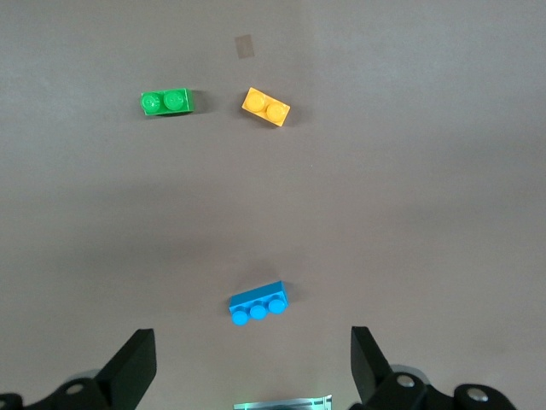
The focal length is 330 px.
Please give distance of point (38, 70) from point (100, 368).
a: 217.0 centimeters b: 51.8 centimeters c: 134.6 centimeters d: 83.5 centimeters
b: 51.8 centimeters
Tell me the distance from the viewpoint to point (122, 210).
a: 14.0 centimeters b: 27.4 centimeters c: 7.2 centimeters d: 53.5 centimeters
d: 53.5 centimeters
From the camera, how far is point (100, 368)?
a: 41.8 centimeters b: 89.6 centimeters c: 61.2 centimeters
c: 61.2 centimeters
